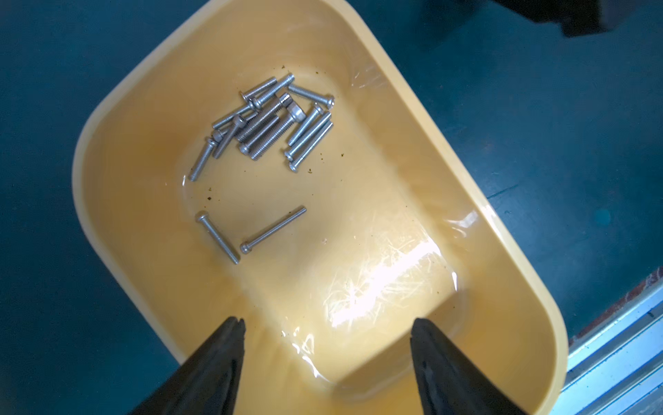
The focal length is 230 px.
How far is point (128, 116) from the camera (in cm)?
11.6
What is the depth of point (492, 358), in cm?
13.8
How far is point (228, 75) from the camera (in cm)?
14.0
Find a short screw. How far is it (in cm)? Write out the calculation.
Position in the image: (293, 165)
Edges: (291, 169), (329, 121)
Span in the image = √((329 - 291)² + (169 - 121)²) = 61 px
Physical span ≈ 4.1 cm
Depth = focal length × physical span / span in the image = 230 × 4.1 / 61 = 15.5 cm
